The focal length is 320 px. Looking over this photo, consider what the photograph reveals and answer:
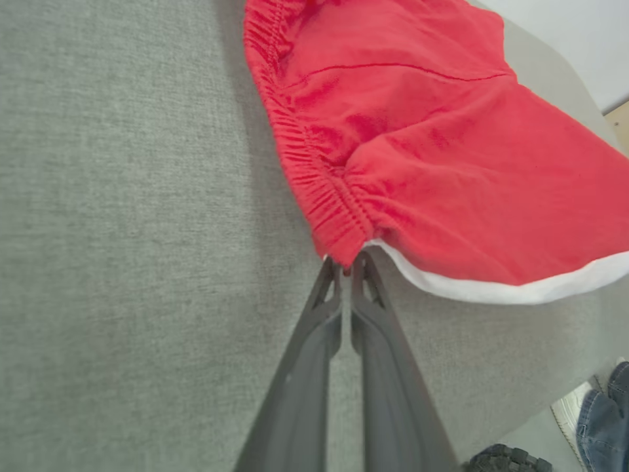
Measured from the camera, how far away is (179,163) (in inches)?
4.80

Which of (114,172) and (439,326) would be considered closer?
(114,172)

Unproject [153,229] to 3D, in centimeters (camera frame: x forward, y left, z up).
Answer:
(11.3, 5.5, 0.2)

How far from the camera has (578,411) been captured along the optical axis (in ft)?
1.97

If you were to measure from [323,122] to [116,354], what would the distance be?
0.12m

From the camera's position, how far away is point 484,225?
167 millimetres

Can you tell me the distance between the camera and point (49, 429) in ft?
0.29

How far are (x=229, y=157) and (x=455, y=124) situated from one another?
0.14 meters

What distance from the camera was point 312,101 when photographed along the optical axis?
150 mm

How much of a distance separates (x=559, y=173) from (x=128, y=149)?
0.831 ft

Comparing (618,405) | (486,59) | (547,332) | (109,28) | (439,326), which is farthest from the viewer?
(618,405)

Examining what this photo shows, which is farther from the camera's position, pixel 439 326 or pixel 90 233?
pixel 439 326

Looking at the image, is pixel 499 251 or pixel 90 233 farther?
pixel 499 251

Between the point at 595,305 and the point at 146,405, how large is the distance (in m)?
0.32

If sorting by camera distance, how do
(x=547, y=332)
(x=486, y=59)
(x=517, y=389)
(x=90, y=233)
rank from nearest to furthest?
(x=90, y=233) < (x=517, y=389) < (x=547, y=332) < (x=486, y=59)

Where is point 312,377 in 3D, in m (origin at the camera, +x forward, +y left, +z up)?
(0.065, 0.000, -0.028)

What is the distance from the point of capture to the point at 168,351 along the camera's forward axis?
0.349 feet

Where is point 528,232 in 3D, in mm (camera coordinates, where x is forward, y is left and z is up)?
(178, -126, 2)

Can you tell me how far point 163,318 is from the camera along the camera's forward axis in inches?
4.25

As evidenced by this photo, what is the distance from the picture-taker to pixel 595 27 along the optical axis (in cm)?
68.3

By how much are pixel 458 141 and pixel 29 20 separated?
0.21 m

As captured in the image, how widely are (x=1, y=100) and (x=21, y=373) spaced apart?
0.08m

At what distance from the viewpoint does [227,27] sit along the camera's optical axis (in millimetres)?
150
